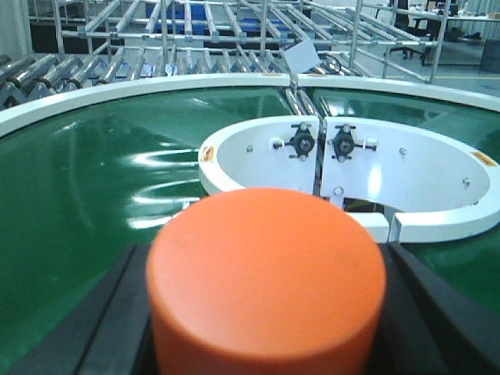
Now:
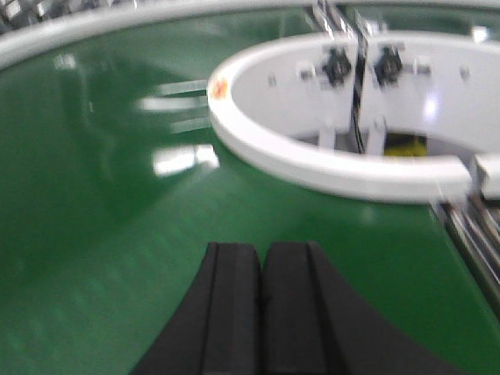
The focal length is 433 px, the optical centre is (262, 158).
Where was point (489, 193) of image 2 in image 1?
[403, 238]
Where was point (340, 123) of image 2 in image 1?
[305, 186]
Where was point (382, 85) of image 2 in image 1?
[338, 157]
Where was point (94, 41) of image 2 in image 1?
[99, 108]
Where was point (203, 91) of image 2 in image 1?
[193, 154]
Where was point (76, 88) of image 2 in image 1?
[87, 147]
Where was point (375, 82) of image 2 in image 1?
[333, 154]
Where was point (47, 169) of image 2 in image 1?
[69, 210]
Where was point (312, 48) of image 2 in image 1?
[283, 123]
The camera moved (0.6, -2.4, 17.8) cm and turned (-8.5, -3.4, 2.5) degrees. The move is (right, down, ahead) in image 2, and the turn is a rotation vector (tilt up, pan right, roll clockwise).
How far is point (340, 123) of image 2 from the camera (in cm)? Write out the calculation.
Match in image 1: (305, 186)
Lens distortion: small
Without the rotation = (305, 186) rotated by (8.5, 3.4, -2.5) degrees = (331, 119)
Shift in x = 331 − 340 = -9 px, too small to triangulate
Depth ≈ 100.4 cm
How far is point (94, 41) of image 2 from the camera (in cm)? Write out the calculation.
Match in image 1: (99, 108)
Lens distortion: small
Without the rotation = (99, 108) rotated by (8.5, 3.4, -2.5) degrees = (120, 50)
Shift in x = 120 − 94 = 26 px
Pixels from centre = 120 − 262 = -142 px
Depth = (focal length × move right − pixels from centre × move ahead) / shift = (433 × 0.6 − (-142) × 17.8) / 26 = (259.8 − (-2527.6)) / 26 = 2787.4 / 26 = 107.2 cm
